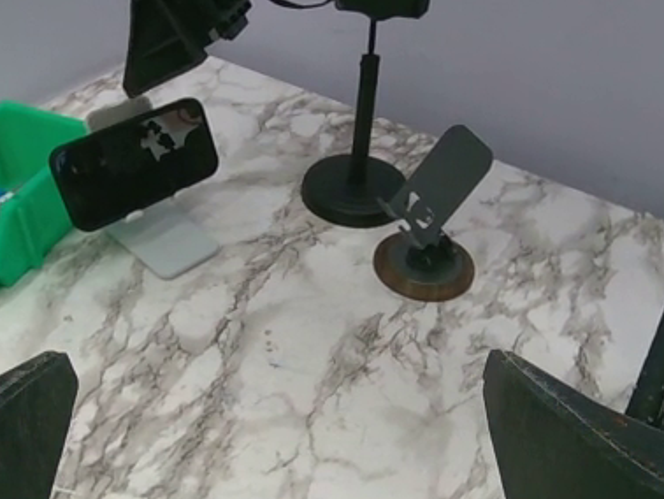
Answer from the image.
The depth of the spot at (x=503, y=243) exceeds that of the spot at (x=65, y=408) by 21.4 inches.
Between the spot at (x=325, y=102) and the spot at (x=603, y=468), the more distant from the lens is the spot at (x=325, y=102).
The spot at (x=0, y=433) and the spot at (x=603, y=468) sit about 3.7 inches from each other.
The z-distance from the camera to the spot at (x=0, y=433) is 4.4 inches.
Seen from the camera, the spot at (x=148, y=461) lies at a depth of 18.5 inches.
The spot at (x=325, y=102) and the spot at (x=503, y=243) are 12.3 inches apart.
